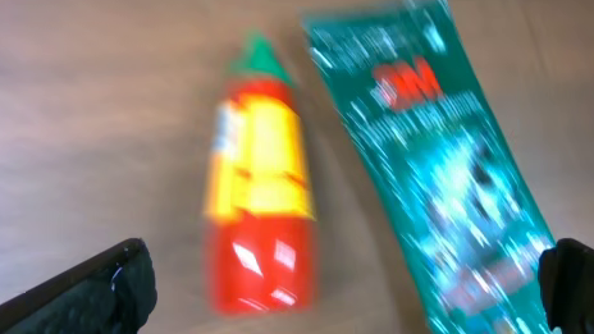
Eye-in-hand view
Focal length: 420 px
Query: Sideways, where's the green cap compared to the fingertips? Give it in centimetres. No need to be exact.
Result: left 7
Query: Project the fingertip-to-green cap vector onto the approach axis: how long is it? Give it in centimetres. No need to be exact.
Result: 20
